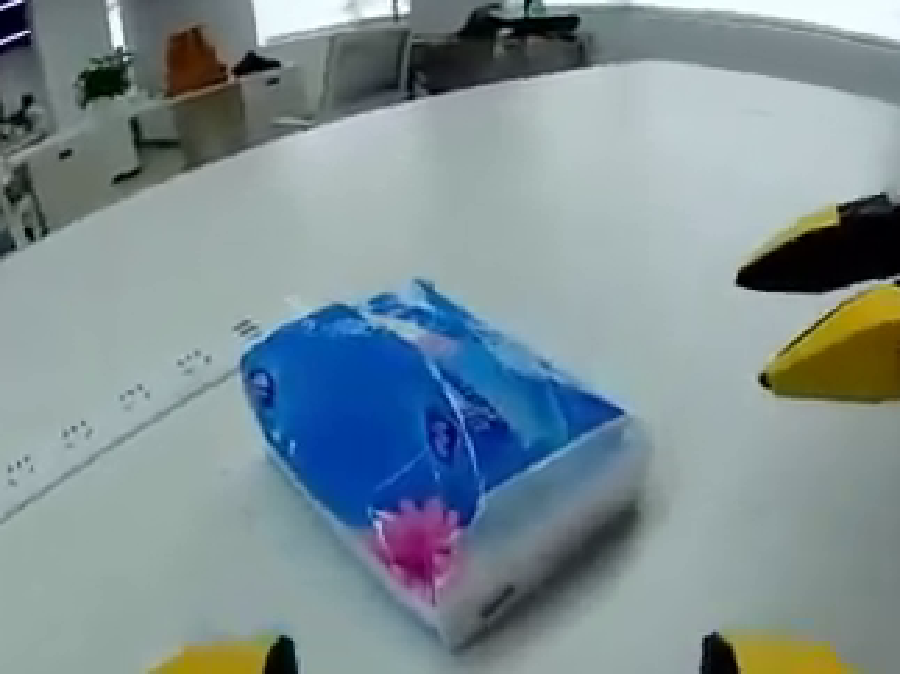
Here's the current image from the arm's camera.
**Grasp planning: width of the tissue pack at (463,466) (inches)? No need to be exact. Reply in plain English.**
Width-wise, the tissue pack at (463,466) comes in at 4 in.

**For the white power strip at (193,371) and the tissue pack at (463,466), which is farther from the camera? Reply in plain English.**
Of the white power strip at (193,371) and the tissue pack at (463,466), the one farther from the camera is the white power strip.

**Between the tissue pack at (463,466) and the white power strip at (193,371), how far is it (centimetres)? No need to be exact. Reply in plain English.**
The distance of the white power strip at (193,371) from the tissue pack at (463,466) is about 23 cm.

